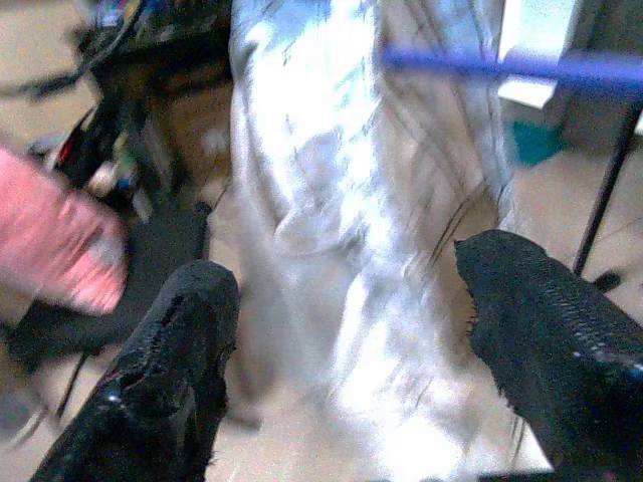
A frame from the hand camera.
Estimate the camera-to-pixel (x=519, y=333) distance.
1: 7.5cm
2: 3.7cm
1: 7.5cm
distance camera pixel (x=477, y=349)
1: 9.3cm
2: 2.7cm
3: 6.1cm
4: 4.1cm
1: 9.3cm
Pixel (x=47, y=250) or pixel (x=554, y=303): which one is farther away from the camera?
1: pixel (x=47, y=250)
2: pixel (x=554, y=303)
1: pixel (x=47, y=250)
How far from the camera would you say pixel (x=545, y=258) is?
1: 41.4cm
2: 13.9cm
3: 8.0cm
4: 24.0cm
3: 8.0cm
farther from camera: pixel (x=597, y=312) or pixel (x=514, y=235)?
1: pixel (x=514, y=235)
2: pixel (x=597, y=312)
1: pixel (x=514, y=235)
